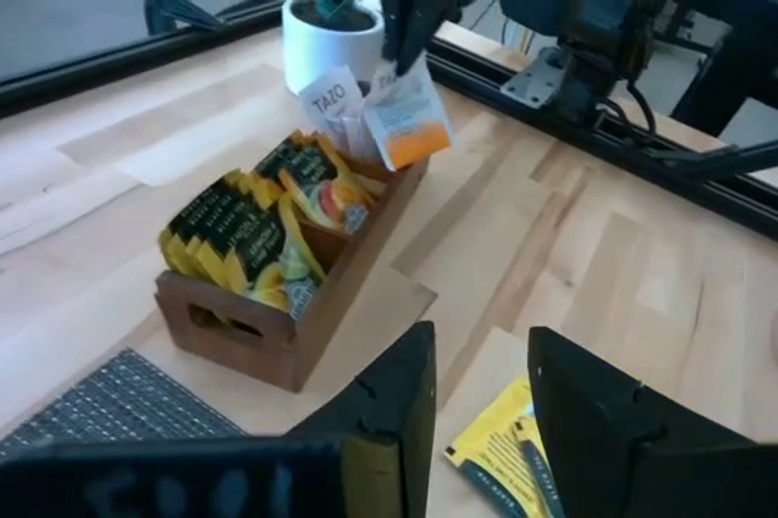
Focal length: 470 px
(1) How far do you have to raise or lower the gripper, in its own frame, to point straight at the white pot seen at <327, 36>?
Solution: Up 10.5 cm.
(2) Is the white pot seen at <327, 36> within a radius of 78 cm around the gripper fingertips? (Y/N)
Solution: Y.
